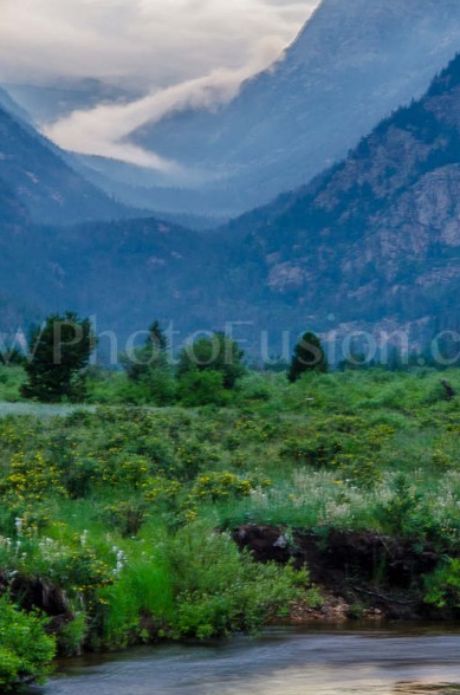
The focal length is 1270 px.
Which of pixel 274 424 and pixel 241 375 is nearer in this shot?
pixel 274 424

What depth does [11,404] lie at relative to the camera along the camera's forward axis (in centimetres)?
5341

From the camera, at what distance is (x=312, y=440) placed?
33332 millimetres

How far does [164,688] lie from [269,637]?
4.35 meters

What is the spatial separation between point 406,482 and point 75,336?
38.3m

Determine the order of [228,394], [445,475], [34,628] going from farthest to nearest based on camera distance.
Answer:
[228,394]
[445,475]
[34,628]

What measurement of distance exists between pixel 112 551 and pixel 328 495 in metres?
7.06

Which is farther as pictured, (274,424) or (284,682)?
(274,424)

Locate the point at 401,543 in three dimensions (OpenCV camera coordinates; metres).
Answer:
(3.20, 3.65, 23.56)

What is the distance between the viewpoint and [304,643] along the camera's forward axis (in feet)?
65.6

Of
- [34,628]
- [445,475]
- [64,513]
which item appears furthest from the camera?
[445,475]

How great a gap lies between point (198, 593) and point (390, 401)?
3408cm

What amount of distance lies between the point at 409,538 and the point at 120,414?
16727 millimetres

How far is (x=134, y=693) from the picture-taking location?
16.1 metres

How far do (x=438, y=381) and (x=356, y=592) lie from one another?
40.0 m

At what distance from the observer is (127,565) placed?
65.1 feet

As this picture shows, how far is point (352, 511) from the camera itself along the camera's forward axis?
24.7 meters

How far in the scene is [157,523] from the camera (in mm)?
23737

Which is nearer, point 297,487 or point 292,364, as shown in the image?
point 297,487

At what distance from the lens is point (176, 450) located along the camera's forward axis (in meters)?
30.9

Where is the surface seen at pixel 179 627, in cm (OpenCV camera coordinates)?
(-81, 445, 2011)

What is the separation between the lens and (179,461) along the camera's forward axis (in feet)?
97.0

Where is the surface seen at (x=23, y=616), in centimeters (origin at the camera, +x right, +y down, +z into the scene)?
(-272, 354, 1665)
